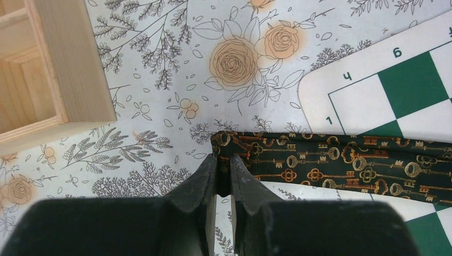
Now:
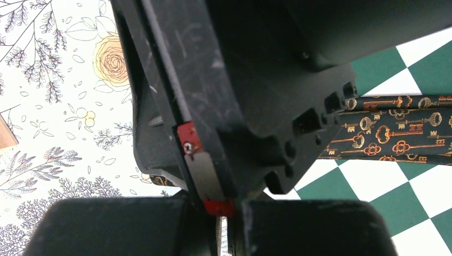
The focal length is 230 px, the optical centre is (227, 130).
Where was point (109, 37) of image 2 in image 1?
[232, 40]
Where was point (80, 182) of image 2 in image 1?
[164, 170]
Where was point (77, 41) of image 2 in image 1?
[201, 38]
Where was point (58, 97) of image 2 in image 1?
[168, 85]
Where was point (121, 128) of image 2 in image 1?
[221, 126]
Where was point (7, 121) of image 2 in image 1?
[113, 98]
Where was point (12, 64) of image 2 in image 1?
[135, 48]
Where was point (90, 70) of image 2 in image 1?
[206, 65]
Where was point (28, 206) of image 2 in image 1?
[106, 183]
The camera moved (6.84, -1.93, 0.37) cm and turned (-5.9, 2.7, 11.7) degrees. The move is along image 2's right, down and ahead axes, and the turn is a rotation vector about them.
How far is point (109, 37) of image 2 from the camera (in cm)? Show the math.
Same point in image 1: (232, 40)
Lens distortion: small
Corrected for the turn = (232, 40) rotated by (5.9, -2.7, -11.7) degrees = (199, 13)
Shift in x = 199 − 109 = 90 px
Pixels from centre = 199 − 227 = -28 px
Depth = (focal length × move right − pixels from centre × move ahead) / shift = (230 × 6.84 − (-28) × 0.37) / 90 = (1573.2 − (-10.36)) / 90 = 1583.56 / 90 = 17.6 cm
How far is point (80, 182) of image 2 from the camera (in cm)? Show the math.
Same point in image 1: (164, 170)
Lens distortion: small
Corrected for the turn = (164, 170) rotated by (5.9, -2.7, -11.7) degrees = (160, 159)
Shift in x = 160 − 80 = 80 px
Pixels from centre = 160 − 227 = -67 px
Depth = (focal length × move right − pixels from centre × move ahead) / shift = (230 × 6.84 − (-67) × 0.37) / 80 = (1573.2 − (-24.79)) / 80 = 1597.99 / 80 = 20.0 cm
